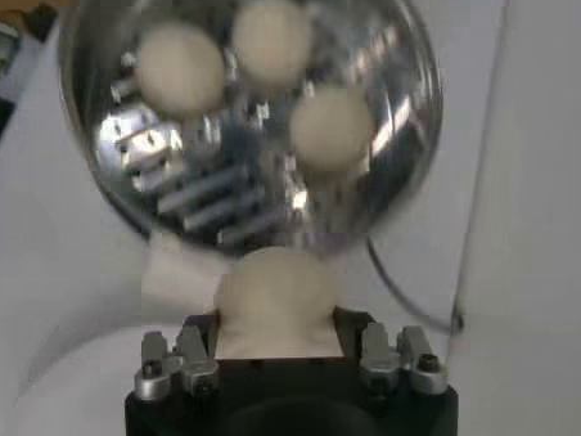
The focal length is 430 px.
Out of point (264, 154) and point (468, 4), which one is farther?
point (468, 4)

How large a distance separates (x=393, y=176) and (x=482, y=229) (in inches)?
11.01

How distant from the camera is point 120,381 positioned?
17.17 inches

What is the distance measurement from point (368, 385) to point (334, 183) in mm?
255

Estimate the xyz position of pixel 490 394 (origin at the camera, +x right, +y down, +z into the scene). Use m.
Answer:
(0.220, 0.195, 0.472)

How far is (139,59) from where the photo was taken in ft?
1.139

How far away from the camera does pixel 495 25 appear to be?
68.5cm

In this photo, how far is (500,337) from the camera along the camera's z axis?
1.590ft

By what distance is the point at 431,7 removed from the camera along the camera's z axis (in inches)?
26.03

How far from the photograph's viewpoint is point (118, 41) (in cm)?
36.5

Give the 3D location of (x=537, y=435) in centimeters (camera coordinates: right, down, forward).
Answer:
(23.2, 20.4, 40.1)

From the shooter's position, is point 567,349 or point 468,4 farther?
point 468,4

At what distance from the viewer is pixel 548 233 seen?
1.550ft

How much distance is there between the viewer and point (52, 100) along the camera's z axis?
49.1 centimetres

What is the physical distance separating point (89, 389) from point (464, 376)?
0.432 m

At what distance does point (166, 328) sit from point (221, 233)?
0.157 metres

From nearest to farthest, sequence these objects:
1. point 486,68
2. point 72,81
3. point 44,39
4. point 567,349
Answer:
point 72,81
point 567,349
point 486,68
point 44,39

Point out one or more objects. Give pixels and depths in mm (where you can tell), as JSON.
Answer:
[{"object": "bun", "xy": [275, 293]}, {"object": "steamer basket", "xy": [406, 75], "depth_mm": 371}]
